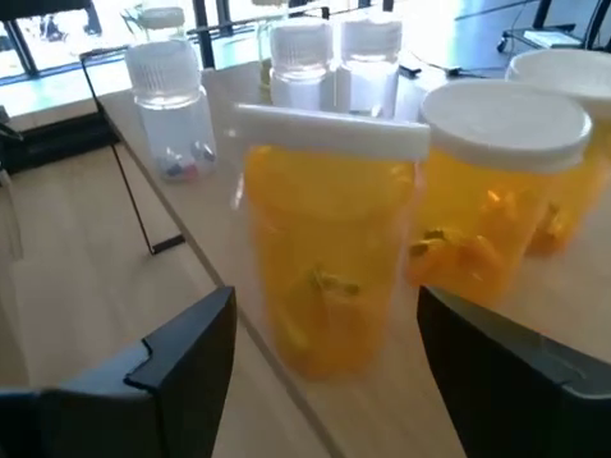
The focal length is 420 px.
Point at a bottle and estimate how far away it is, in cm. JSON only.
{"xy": [372, 33], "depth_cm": 20.9}
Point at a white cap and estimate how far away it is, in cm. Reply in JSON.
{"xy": [509, 127], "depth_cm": 11.0}
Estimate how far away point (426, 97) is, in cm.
12.4
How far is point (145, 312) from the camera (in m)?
0.335
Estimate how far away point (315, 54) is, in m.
0.202
